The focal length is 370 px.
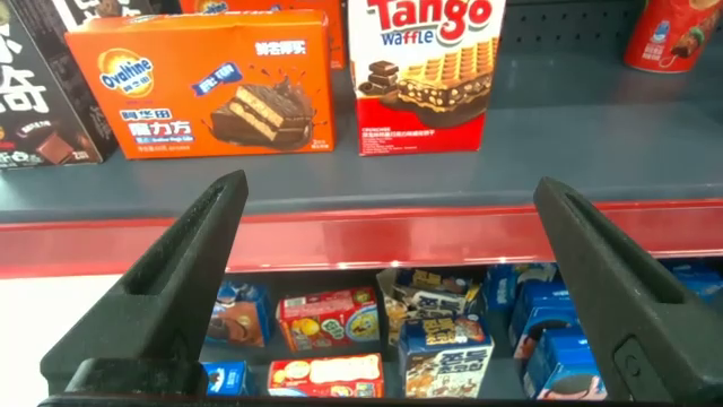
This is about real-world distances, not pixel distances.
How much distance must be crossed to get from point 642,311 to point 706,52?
1.811ft

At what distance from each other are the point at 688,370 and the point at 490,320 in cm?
60.8

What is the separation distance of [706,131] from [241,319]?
1.983 feet

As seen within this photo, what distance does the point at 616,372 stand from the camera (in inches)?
3.32

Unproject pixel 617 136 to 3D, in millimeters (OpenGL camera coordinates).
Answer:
(214, 61, -306)

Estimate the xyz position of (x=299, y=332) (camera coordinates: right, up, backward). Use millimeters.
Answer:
(-96, -195, -582)

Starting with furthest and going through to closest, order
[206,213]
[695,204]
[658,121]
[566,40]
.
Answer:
[566,40], [658,121], [695,204], [206,213]

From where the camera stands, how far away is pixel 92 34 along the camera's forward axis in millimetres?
243

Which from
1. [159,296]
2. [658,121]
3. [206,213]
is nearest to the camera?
[159,296]

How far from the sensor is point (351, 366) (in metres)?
0.502

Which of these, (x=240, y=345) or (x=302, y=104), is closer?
(x=302, y=104)

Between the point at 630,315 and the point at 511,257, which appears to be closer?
the point at 630,315

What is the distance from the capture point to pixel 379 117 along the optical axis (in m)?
0.275

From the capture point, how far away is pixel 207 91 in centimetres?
26.7

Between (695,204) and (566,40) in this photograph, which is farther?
(566,40)

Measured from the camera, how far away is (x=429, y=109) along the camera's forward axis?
27.1cm

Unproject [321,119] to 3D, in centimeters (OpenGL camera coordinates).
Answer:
(-3.0, 6.8, -28.0)

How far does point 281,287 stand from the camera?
606mm

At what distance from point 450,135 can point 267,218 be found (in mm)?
150

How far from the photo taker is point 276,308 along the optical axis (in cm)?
60.4

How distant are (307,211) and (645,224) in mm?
228

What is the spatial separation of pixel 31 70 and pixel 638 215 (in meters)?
0.426

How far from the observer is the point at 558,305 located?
20.32 inches
